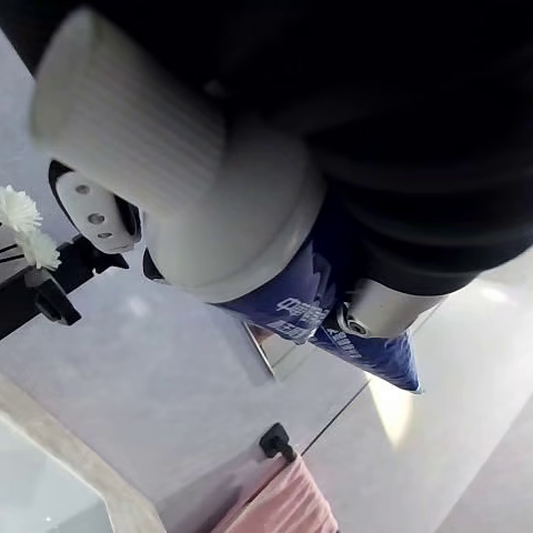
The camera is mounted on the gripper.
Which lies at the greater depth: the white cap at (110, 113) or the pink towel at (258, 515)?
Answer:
The pink towel
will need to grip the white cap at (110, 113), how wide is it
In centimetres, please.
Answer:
2.3 cm
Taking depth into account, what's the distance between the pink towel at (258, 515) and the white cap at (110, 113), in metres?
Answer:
0.873 m
